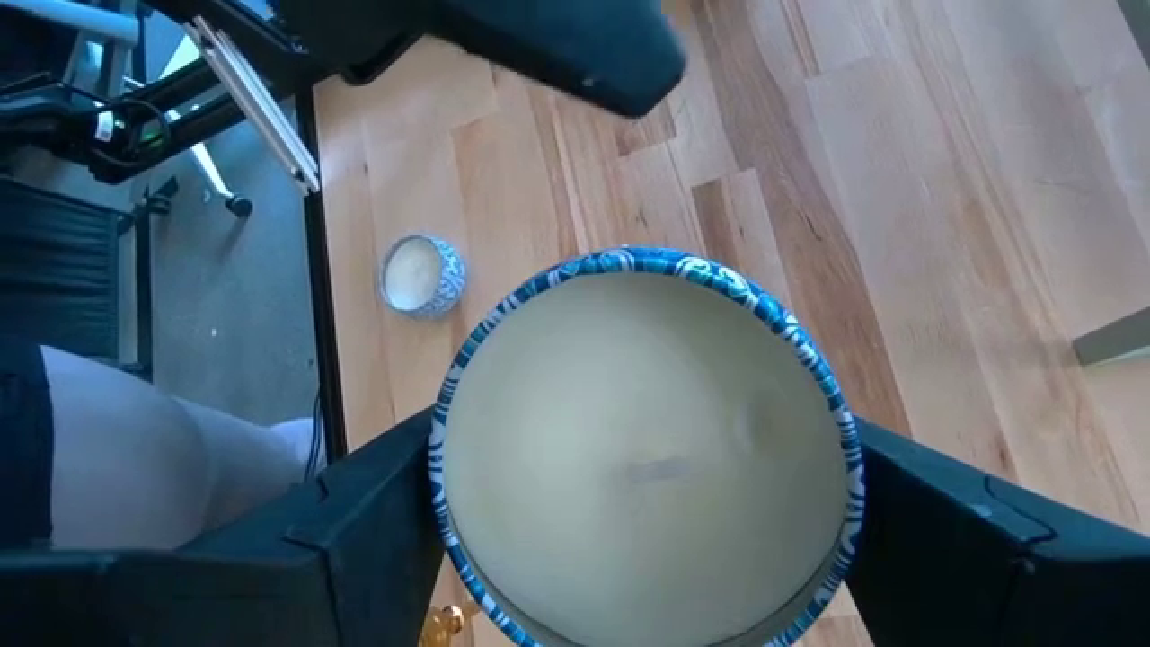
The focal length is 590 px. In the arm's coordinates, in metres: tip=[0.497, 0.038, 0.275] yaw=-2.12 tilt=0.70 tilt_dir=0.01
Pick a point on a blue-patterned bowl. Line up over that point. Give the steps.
Blue-patterned bowl: at (685, 266)
Where the gripper would land: (642, 424)
Error right in the image ~ 0.016 m
Error up in the image ~ 0.019 m
Image right, in the arm's axes = (cos(yaw), sin(yaw)) = (cos(-2.12), sin(-2.12)) = (-0.522, -0.853)
Image up, in the arm's axes = (-sin(yaw), cos(yaw)) = (0.853, -0.522)
Move = error right * image right + error up * image up = 0.016 * (-0.522, -0.853) + 0.019 * (0.853, -0.522) = (0.008, -0.024) m
Goal = tip + move = (0.497, 0.038) + (0.008, -0.024) = (0.505, 0.014) m
Distance to move = sqrt(0.008**2 + (-0.024)**2) = 0.025 m
Lined up before moving (within 0.02 m)? 0.025 >= 0.02, so no
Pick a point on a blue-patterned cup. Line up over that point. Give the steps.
Blue-patterned cup: at (721, 496)
Where the gripper would land: (642, 424)
Error right in the image ~ 0.017 m
Error up in the image ~ -0.012 m
Image right, in the arm's axes = (cos(yaw), sin(yaw)) = (cos(-2.12), sin(-2.12)) = (-0.522, -0.853)
Image up, in the arm's axes = (-sin(yaw), cos(yaw)) = (0.853, -0.522)
Move = error right * image right + error up * image up = 0.017 * (-0.522, -0.853) + (-0.012) * (0.853, -0.522) = (-0.019, -0.008) m
Goal = tip + move = (0.497, 0.038) + (-0.019, -0.008) = (0.478, 0.030) m
Distance to move = sqrt((-0.019)**2 + (-0.008)**2) = 0.021 m
Lined up before moving (within 0.02 m)? 0.021 >= 0.02, so no
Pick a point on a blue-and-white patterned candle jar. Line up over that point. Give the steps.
Blue-and-white patterned candle jar: at (421, 268)
Where the gripper would land: (642, 424)
Error right in the image ~ -0.251 m
Error up in the image ~ 0.132 m
Image right, in the arm's axes = (cos(yaw), sin(yaw)) = (cos(-2.12), sin(-2.12)) = (-0.522, -0.853)
Image up, in the arm's axes = (-sin(yaw), cos(yaw)) = (0.853, -0.522)
Move = error right * image right + error up * image up = -0.251 * (-0.522, -0.853) + 0.132 * (0.853, -0.522) = (0.244, 0.145) m
Goal = tip + move = (0.497, 0.038) + (0.244, 0.145) = (0.741, 0.183) m
Distance to move = sqrt(0.244**2 + 0.145**2) = 0.284 m
Lined up before moving (within 0.02 m)? 0.284 >= 0.02, so no
